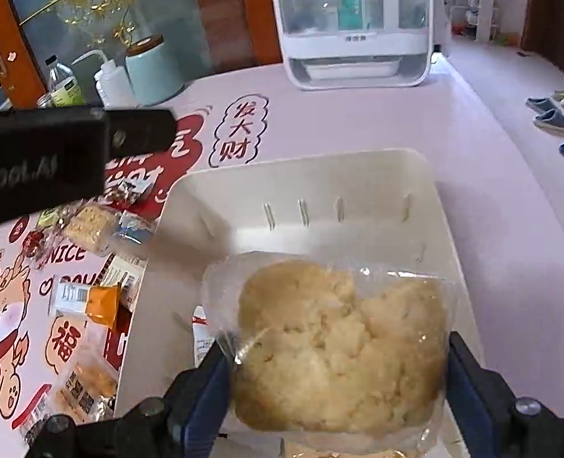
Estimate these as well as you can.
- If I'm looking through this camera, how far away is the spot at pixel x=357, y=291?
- Maybe 10.3 cm.
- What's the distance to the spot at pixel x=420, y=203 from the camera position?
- The depth is 30.7 cm.
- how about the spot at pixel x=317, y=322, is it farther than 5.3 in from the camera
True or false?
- false
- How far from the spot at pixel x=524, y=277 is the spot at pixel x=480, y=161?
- It comes to 17.7 cm.
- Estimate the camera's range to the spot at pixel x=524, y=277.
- 27.9 cm from the camera.
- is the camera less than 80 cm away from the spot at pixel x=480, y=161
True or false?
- true
